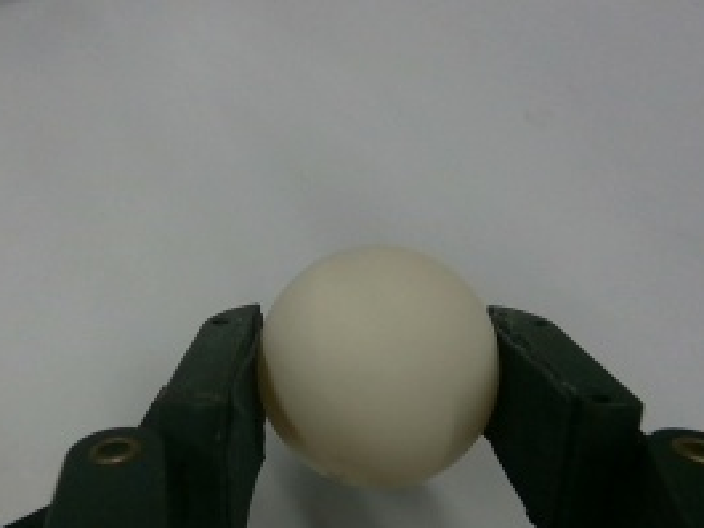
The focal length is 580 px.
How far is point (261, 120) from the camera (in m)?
0.16
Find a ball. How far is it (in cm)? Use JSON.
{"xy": [378, 364], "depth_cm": 7.9}
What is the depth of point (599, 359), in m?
0.14
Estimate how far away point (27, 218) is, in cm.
14.4
